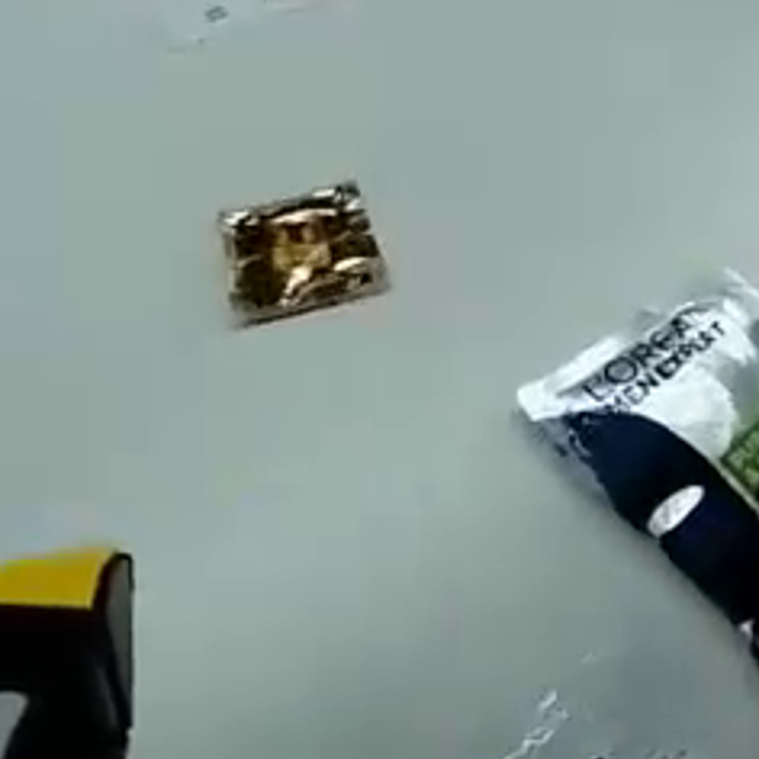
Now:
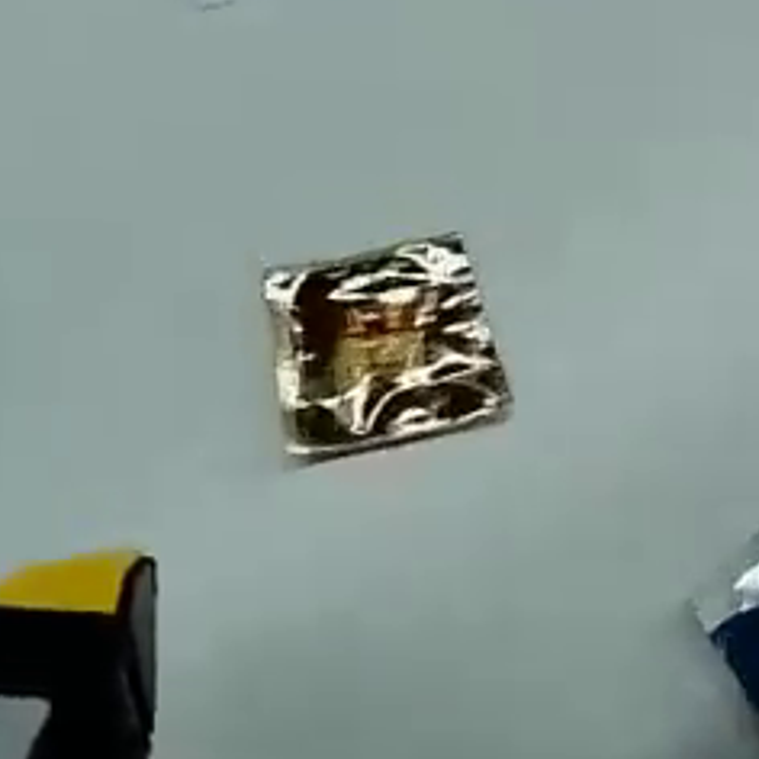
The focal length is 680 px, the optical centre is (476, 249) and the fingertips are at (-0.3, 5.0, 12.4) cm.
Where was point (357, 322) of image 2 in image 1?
[282, 238]
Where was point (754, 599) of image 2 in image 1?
[573, 404]
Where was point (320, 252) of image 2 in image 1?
[258, 200]
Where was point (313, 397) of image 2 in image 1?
[251, 286]
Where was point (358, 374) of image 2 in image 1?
[283, 269]
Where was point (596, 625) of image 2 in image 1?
[449, 419]
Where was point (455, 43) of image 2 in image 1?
[363, 61]
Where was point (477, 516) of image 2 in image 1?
[365, 350]
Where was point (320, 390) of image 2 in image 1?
[256, 281]
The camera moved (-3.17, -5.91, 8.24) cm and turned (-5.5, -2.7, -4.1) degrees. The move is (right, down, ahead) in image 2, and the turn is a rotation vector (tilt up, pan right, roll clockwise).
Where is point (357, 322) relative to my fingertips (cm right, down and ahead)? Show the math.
In image 1: (282, 238)
Lens distortion: small
Corrected for the turn = (282, 238) rotated by (5.5, 2.7, 4.1) degrees = (319, 160)
Disparity in y = 160 - 322 = -162 px
Pixels from centre = 160 - 249 = -89 px
Depth = (focal length × move down - pixels from centre × move ahead) / disparity = (680 × (-5.91) - (-89) × 8.24) / (-162) = (-4018.8 - (-733.36)) / (-162) = -3285.44 / (-162) = 20.3 cm
Right of the camera = (x - centre x) × depth / focal length = (357 - 476) × 20.3 / 680 = -3.6 cm
Down from the camera = (y - centre y) × depth / focal length = (322 - 249) × 20.3 / 680 = 2.2 cm
From the fingertips = (right, down, depth) - fingertips = (-3.6, 2.2, 20.3) - (-0.3, 5.0, 12.4) = (-3.3, -2.8, 7.9) cm
Is that point where the fingertips would close? no
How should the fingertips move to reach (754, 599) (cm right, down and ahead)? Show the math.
In image 1: (573, 404)
Lens distortion: too large to triangulate
Estimated depth ≈ 15.4 cm
Right of the camera ≈ 7.5 cm
Down from the camera ≈ 9.4 cm
From the fingertips = (right, down, depth) - fingertips = (7.5, 9.4, 15.4) - (-0.3, 5.0, 12.4) = (7.8, 4.4, 3.0) cm
Is that point where the fingertips would close? no
